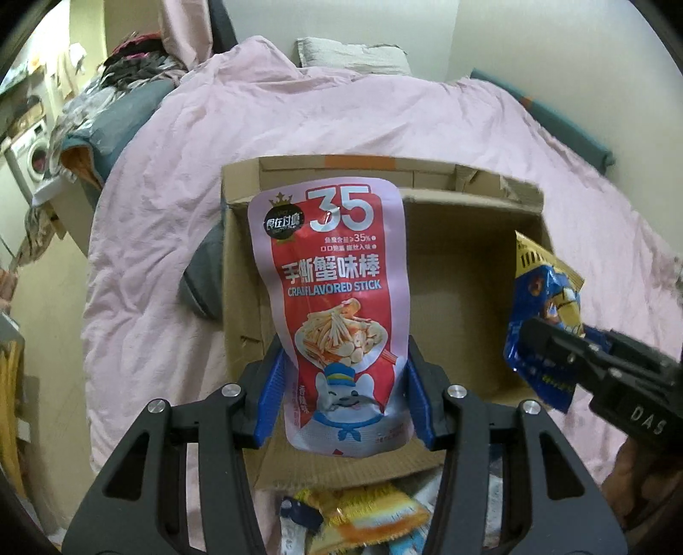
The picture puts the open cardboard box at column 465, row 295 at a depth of 27 cm.
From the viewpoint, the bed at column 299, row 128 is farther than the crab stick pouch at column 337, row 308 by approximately 46 cm.
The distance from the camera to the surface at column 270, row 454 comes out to 16 cm.
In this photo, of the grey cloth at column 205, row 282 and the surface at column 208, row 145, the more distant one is the surface at column 208, row 145.
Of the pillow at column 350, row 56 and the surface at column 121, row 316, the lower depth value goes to the surface at column 121, row 316.
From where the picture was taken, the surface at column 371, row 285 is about 9 cm away.
